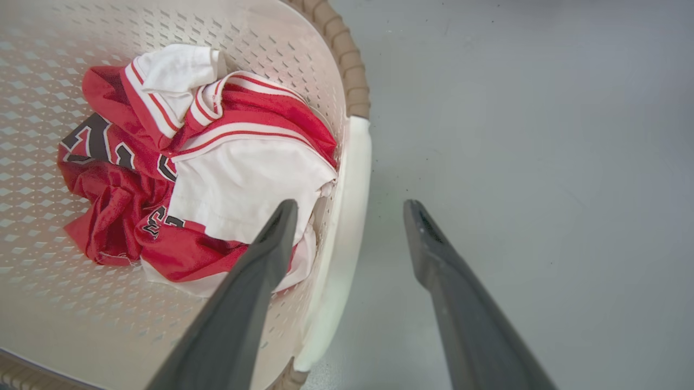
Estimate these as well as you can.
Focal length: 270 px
> Seen from the camera, which is farther off, the surface at x=67, y=49 or the surface at x=76, y=188?
The surface at x=76, y=188.
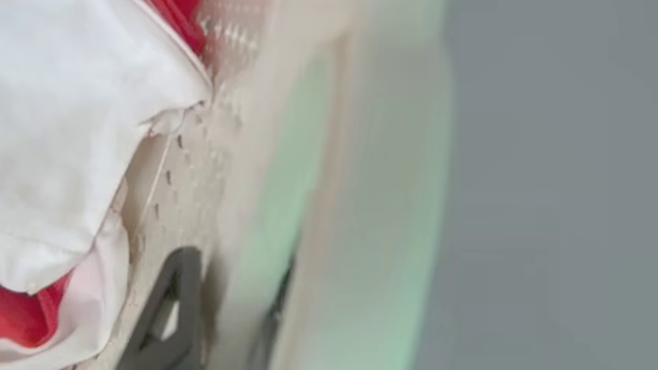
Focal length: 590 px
> Seen from the camera, which is farther off, the surface at x=136, y=92 or the surface at x=620, y=247?
The surface at x=620, y=247.
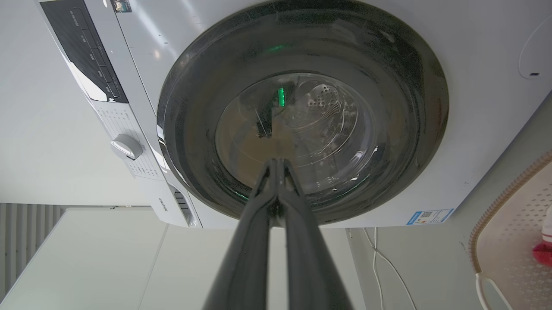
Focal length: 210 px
> Seen from the camera, which is farther off, the surface at x=410, y=272 or the surface at x=432, y=58?
The surface at x=410, y=272.
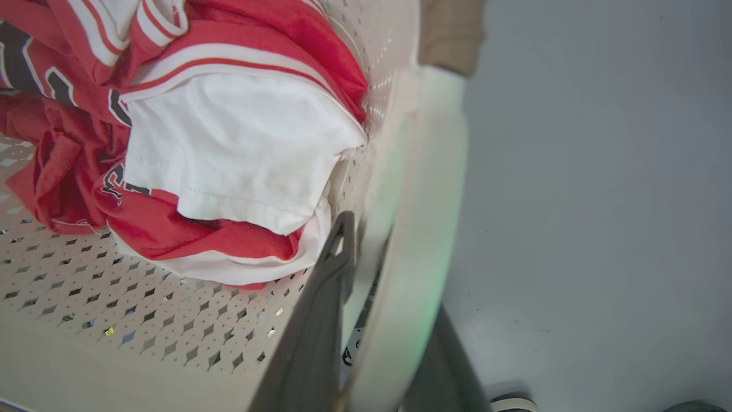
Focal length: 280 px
> Seen from the camera, which is farther off, the surface at x=138, y=86 or the surface at x=564, y=60?
The surface at x=564, y=60.
